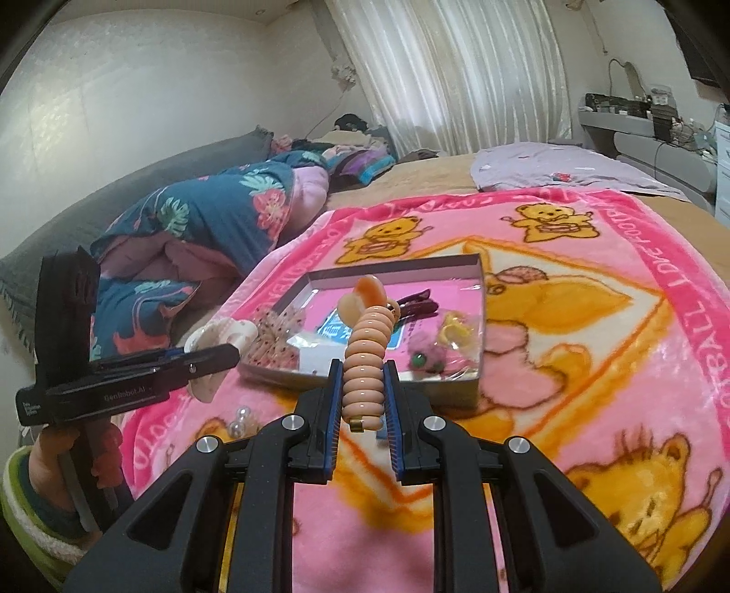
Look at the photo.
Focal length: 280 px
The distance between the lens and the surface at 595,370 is 19.5 cm.
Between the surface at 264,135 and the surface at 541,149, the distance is 197.4 cm.
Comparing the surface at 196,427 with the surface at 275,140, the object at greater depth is the surface at 275,140.
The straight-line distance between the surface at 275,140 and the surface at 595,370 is 237.5 cm.
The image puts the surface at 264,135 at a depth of 187.4 cm.
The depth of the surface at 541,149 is 112.1 cm.
